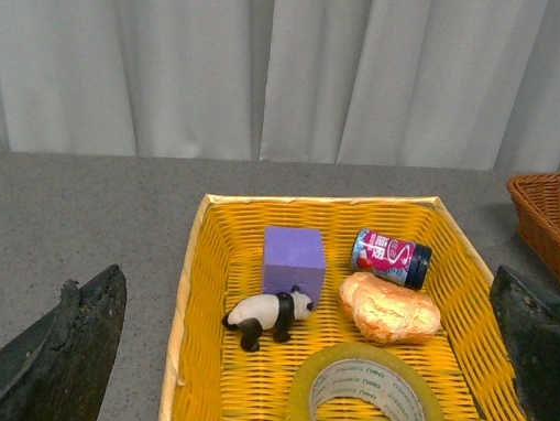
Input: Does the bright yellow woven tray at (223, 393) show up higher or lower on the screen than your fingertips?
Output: The bright yellow woven tray at (223, 393) is lower in the 2D image.
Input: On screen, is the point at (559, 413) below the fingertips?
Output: Yes.
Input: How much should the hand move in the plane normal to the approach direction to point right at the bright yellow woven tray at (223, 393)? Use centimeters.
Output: The alignment correction needed for the bright yellow woven tray at (223, 393) in gripper coordinates is 4.4 cm to the left and 26.0 cm down.
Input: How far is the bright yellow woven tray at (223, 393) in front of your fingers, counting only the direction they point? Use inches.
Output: Something like 6.3 in.
